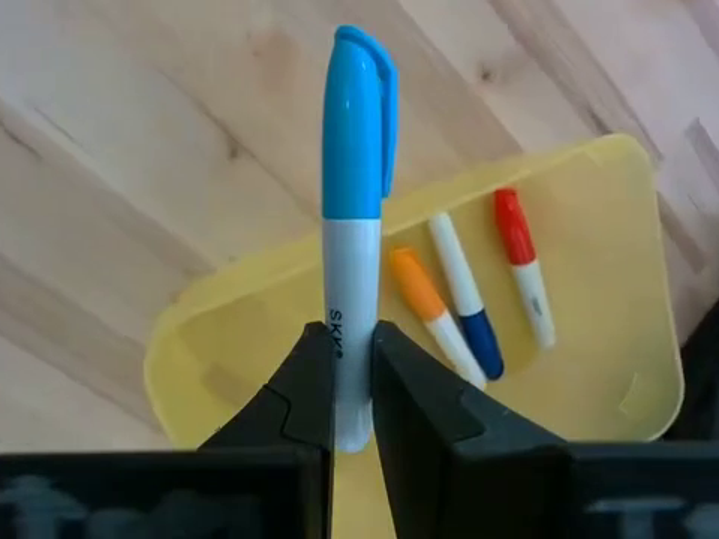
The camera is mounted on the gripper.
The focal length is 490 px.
Depth reading at the blue-capped marker at (352, 225)?
Options: 6 centimeters | 10 centimeters
10 centimeters
what is distance of the yellow bin at (586, 345) to the camera
Options: 24 centimeters | 49 centimeters
24 centimeters
Find the distance between the yellow bin at (586, 345) and the blue-capped marker at (352, 225).
Options: 5 centimeters | 2 centimeters | 18 centimeters | 9 centimeters
18 centimeters
Tell me the distance from the viewpoint to pixel (704, 256).
Options: 14 centimeters | 30 centimeters
30 centimeters
Need the closer of pixel (403, 75) and pixel (99, 116) to the camera.
Options: pixel (99, 116) | pixel (403, 75)
pixel (99, 116)
Is the camera closer to pixel (69, 280) than to pixel (667, 114)?
Options: Yes | No
Yes
Estimate the real-world distance between pixel (342, 54) and pixel (572, 222).
Options: 20 centimeters | 35 centimeters | 61 centimeters
20 centimeters
Taking depth into account, what's the distance between pixel (69, 280) and pixel (403, 75)?
Options: 26 centimeters | 16 centimeters
16 centimeters
